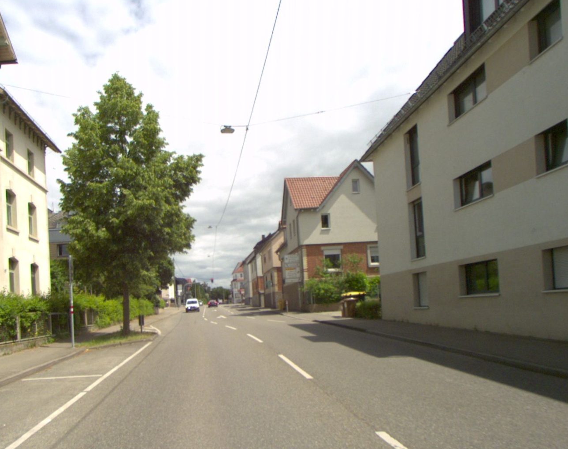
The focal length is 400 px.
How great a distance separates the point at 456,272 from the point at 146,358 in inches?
411

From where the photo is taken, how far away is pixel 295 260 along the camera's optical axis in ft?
109

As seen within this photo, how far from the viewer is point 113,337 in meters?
16.1

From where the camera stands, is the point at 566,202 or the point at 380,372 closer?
the point at 380,372

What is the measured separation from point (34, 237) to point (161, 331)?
10551 mm

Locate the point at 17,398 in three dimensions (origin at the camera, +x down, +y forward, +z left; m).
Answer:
(3.15, 6.26, 4.95)

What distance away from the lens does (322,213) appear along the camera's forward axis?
33.8 meters

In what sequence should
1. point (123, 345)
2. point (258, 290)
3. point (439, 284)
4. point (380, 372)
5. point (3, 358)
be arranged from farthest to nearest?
point (258, 290) > point (439, 284) > point (123, 345) > point (3, 358) > point (380, 372)

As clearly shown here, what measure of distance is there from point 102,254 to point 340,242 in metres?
21.5

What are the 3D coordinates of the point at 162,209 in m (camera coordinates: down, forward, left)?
(-0.58, 14.79, 4.60)

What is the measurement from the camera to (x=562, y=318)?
414 inches

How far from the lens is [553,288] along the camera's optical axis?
11.1 meters

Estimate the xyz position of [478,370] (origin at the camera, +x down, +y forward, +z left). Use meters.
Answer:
(2.91, 8.34, -3.72)

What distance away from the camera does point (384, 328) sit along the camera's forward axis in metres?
15.6

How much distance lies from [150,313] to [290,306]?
46.6ft

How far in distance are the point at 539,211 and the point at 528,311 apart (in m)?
2.52

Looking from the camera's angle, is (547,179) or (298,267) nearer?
(547,179)

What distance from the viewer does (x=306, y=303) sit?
31.7m

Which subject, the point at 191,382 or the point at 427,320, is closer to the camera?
the point at 191,382

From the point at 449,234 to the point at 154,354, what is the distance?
10.6 m

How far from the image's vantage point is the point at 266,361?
30.6 ft

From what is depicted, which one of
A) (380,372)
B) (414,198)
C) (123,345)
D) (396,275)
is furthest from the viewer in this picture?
(396,275)

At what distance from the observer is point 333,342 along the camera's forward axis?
12.8 m
